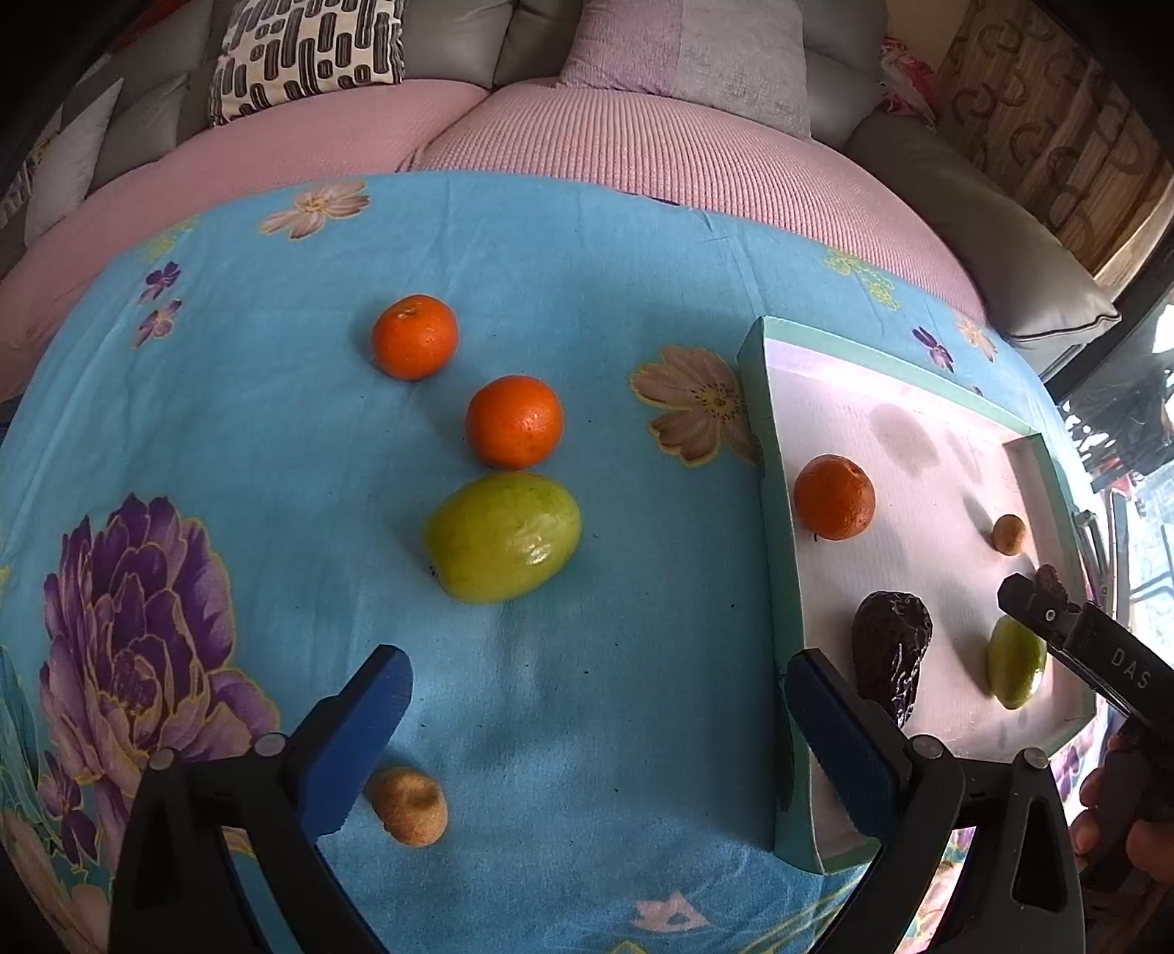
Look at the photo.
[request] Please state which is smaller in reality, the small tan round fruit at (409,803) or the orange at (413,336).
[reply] the small tan round fruit
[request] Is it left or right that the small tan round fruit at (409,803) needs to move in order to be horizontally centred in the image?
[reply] right
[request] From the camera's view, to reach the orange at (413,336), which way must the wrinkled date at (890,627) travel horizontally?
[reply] left
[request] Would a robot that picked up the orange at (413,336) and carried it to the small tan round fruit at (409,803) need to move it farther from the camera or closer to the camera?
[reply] closer
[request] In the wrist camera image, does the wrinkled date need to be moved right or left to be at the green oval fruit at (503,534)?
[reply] left
